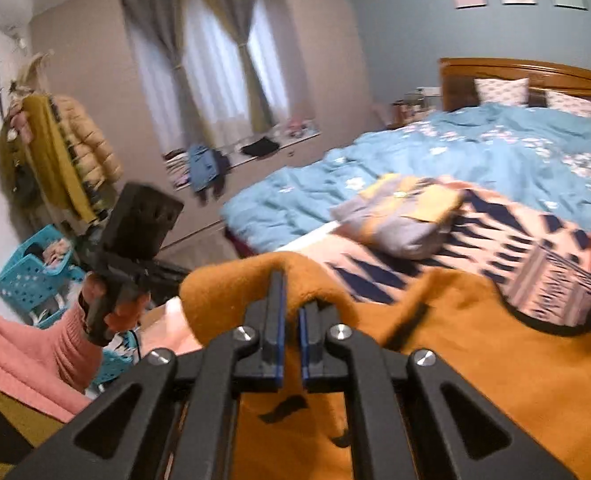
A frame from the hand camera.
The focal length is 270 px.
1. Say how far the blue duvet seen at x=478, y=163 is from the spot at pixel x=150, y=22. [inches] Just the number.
104.4
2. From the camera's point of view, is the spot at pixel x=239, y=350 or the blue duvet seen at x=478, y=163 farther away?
blue duvet seen at x=478, y=163
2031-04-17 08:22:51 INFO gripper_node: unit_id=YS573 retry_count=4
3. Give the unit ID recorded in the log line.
YS573
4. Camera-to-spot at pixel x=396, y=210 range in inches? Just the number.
18.9
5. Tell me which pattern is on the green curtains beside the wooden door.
There's no wooden door in view; the curtains hang at a window.
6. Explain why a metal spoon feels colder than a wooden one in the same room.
Metal conducts heat away from your hand faster than wood does, so it feels colder even at the same temperature.
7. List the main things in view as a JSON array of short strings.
["bed", "blue bedding", "pillows", "wooden headboard", "curtains", "window", "hanging clothes", "blue baskets", "orange garment", "black gripper", "hand holding a black device"]
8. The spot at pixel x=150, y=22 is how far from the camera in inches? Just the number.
61.9
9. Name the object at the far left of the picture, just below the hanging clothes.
It is a blue plastic basket with something in it.
